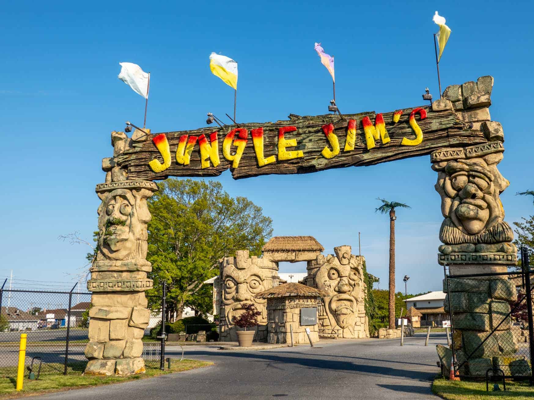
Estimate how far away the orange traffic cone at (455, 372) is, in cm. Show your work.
Endpoints: (453, 362), (451, 380)
True span ≈ 36.1 cm
Apparent span = sqrt((453 - 451)^2 + (380 - 362)^2) = 18 px
Focal length ≈ 470 px
Distance from the camera = focal length * true span / apparent span = 470 * 36.1 / 18 = 942.6 cm
